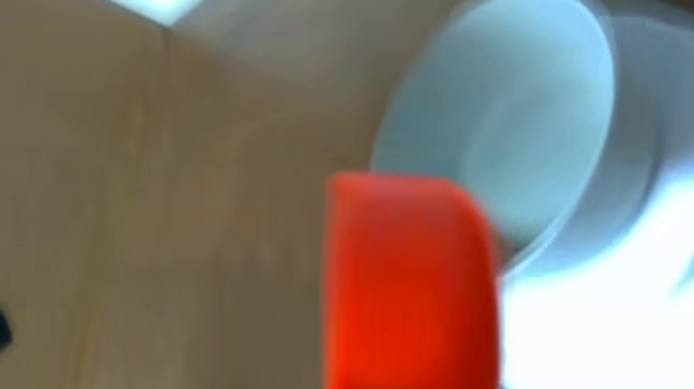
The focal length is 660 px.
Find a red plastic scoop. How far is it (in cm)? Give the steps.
Pixel: (412, 318)
Endpoints: (326, 335), (497, 335)
Span in pixels = 497 − 326 = 171 px
Physical span ≈ 2.8 cm
Distance from the camera = focal length × physical span ÷ span in pixels = 660 × 2.8 ÷ 171 = 10.8 cm
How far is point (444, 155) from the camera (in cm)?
30.3
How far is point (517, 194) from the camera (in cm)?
27.4
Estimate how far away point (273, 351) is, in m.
0.499
